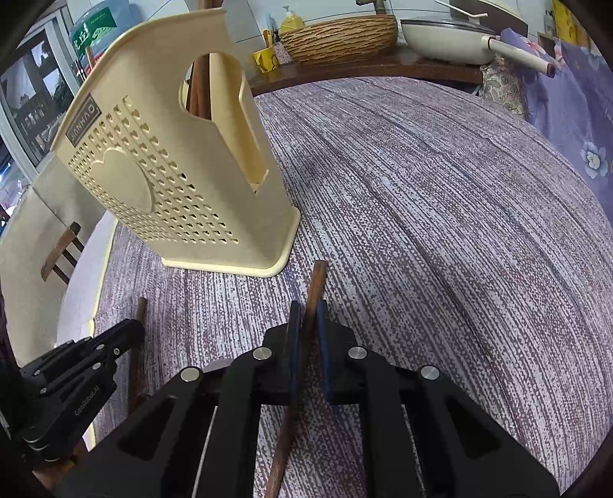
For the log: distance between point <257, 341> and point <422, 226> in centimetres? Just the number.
12.7
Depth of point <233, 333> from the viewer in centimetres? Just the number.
13.5
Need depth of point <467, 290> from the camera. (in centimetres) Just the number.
11.0
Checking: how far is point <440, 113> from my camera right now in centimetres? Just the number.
22.7
